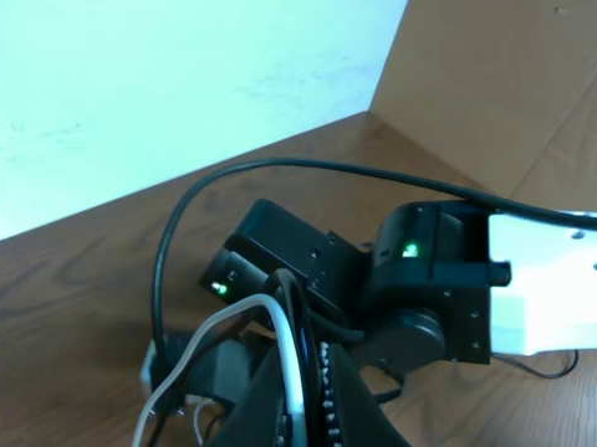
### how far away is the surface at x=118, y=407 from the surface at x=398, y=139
Approx. 0.818 m.

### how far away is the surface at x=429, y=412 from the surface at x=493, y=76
Approx. 0.658 m.

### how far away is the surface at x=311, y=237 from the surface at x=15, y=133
Approx. 0.434 m.

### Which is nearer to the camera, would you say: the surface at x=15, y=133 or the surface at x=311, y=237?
The surface at x=311, y=237.

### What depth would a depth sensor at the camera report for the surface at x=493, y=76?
Approx. 0.805 m.

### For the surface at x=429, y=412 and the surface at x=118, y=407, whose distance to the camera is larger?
The surface at x=429, y=412.

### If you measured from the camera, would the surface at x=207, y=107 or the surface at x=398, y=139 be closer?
The surface at x=207, y=107.

